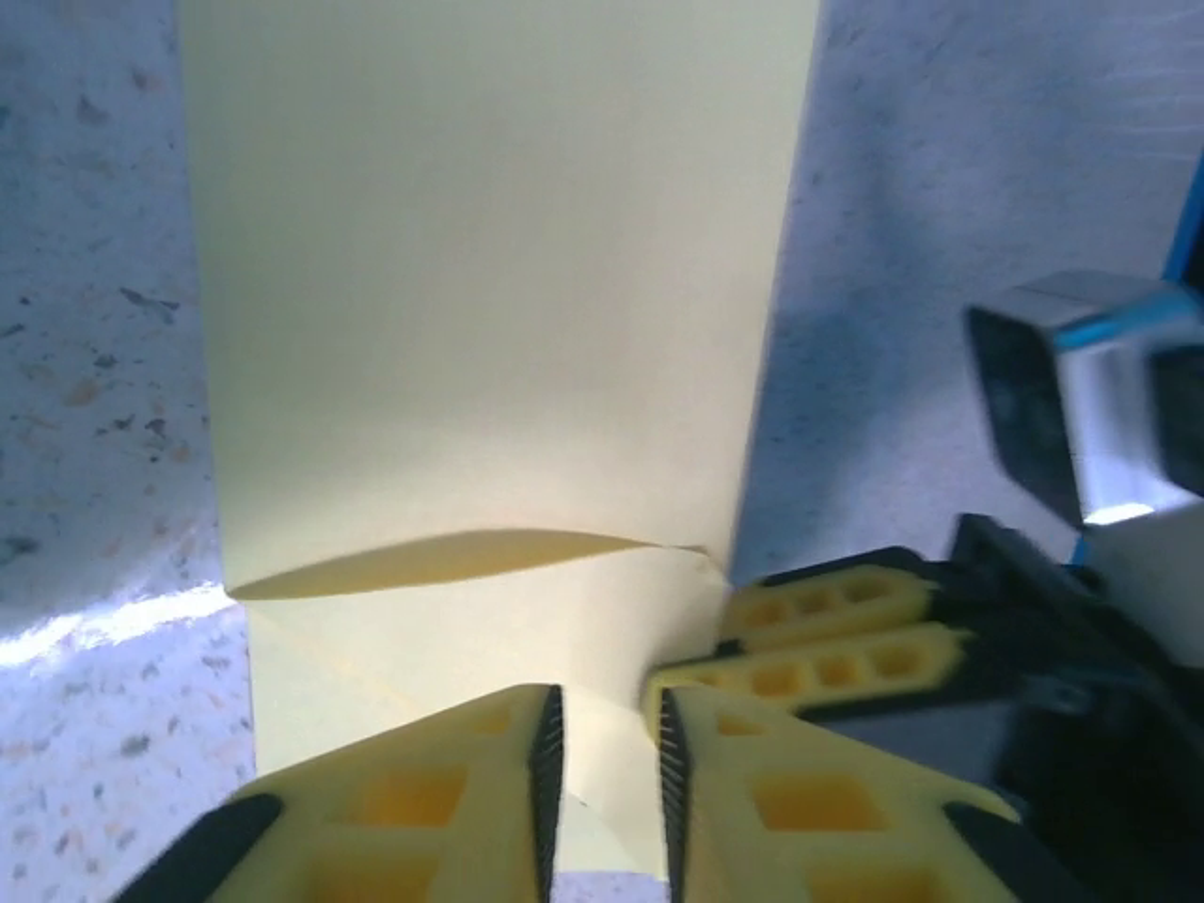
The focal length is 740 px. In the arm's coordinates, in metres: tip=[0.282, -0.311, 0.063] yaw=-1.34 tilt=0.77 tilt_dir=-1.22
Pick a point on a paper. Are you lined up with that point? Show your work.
Paper: pixel (490, 285)
Where the gripper would land, going straight down: (397, 556)
Error right in the image ≈ 0.023 m
Error up in the image ≈ 0.045 m
Image right, in the arm's axes = (cos(yaw), sin(yaw)) = (cos(-1.34), sin(-1.34)) = (0.229, -0.973)
Image up, in the arm's axes = (-sin(yaw), cos(yaw)) = (0.973, 0.229)
Move = error right · image right + error up · image up = 0.023 · (0.229, -0.973) + 0.045 · (0.973, 0.229) = (0.049, -0.012) m
Target = tip + move = (0.282, -0.311) + (0.049, -0.012) = (0.331, -0.323) m
Distance to move = √(0.049² + (-0.012)²) = 0.050 m
Lined up (within 0.02 m)? 0.050 ≥ 0.02, so no
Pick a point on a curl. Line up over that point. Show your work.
Curl: pixel (471, 561)
Where the gripper would land, going straight down: (397, 556)
Error right in the image ≈ 0.014 m
Error up in the image ≈ -0.006 m
Image right, in the arm's axes = (cos(yaw), sin(yaw)) = (cos(-1.34), sin(-1.34)) = (0.229, -0.973)
Image up, in the arm's axes = (-sin(yaw), cos(yaw)) = (0.973, 0.229)
Move = error right · image right + error up · image up = 0.014 · (0.229, -0.973) + (-0.006) · (0.973, 0.229) = (-0.003, -0.015) m
Target = tip + move = (0.282, -0.311) + (-0.003, -0.015) = (0.279, -0.326) m
Distance to move = √((-0.003)² + (-0.015)²) = 0.015 m
Lined up before moving (within 0.02 m)? 0.015 < 0.02, so yes
